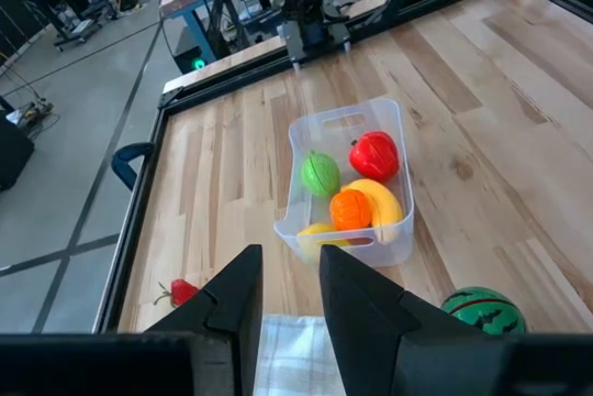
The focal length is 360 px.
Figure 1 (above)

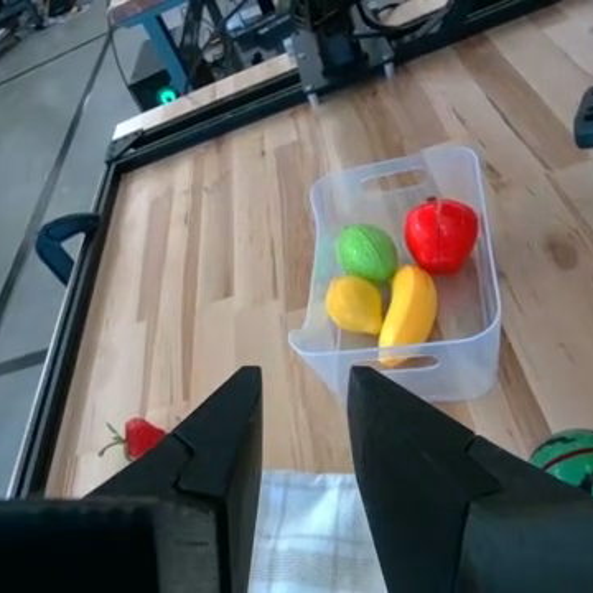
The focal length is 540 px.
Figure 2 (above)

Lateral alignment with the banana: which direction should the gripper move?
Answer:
right
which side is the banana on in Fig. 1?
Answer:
right
